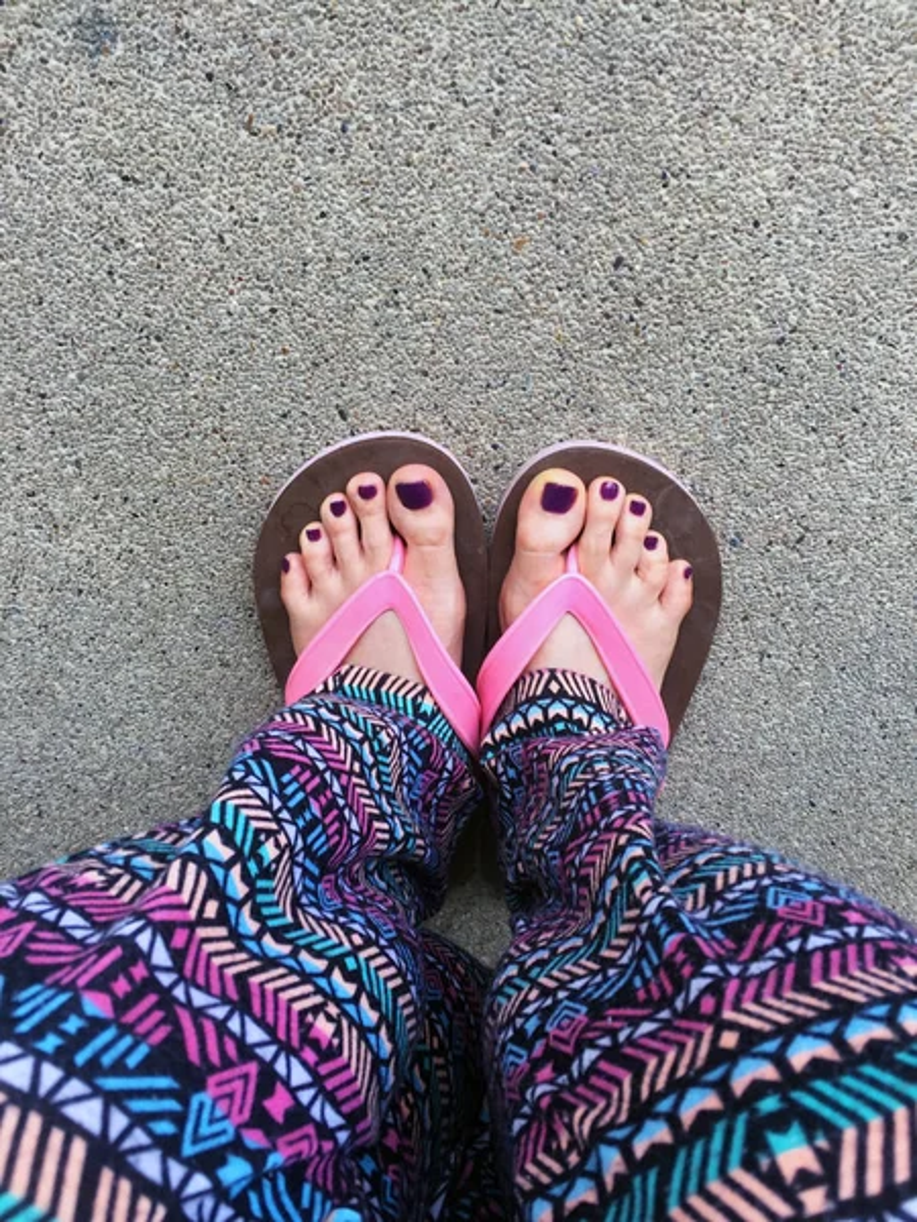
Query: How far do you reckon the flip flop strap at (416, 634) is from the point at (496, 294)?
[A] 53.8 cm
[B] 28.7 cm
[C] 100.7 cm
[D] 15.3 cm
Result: [D]
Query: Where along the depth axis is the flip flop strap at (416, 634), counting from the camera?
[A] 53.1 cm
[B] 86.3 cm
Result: [A]
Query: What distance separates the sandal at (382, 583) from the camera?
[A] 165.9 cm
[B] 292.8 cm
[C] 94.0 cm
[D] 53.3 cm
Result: [D]
